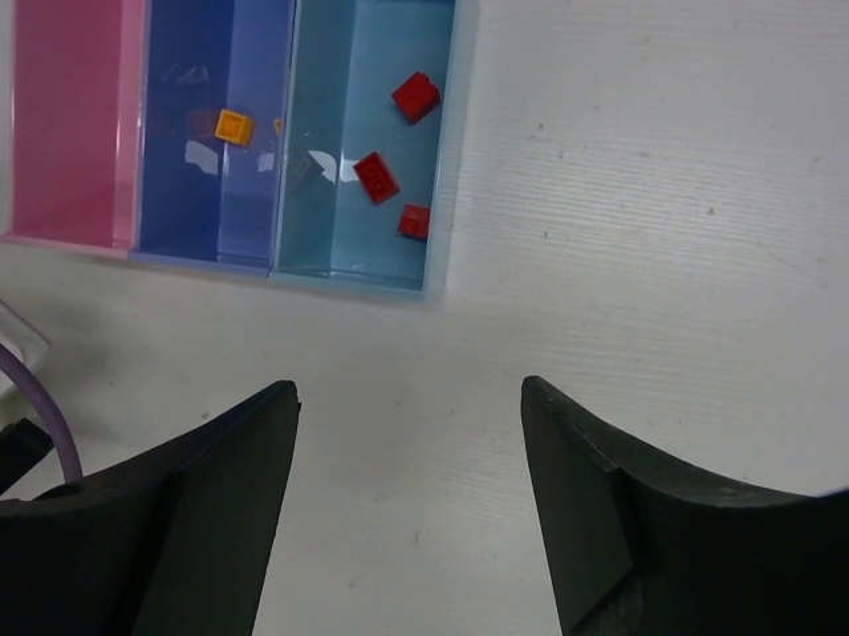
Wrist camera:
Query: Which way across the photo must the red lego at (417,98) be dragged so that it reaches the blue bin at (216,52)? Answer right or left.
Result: left
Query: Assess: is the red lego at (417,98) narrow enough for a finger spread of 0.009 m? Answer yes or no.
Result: No.
